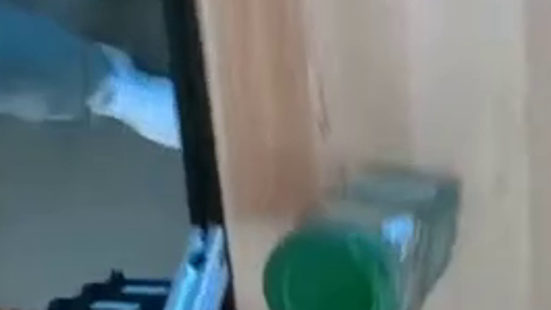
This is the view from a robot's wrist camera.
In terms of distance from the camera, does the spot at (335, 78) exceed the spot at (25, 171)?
no
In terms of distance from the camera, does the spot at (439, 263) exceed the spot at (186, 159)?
no
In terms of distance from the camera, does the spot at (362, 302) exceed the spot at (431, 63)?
no
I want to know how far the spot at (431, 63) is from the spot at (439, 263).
Roughly 84 millimetres in a straight line.
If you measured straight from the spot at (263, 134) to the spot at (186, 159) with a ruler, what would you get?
roughly 46 millimetres
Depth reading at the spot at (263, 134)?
It's about 343 millimetres away.
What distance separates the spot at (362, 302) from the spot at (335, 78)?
~135 millimetres
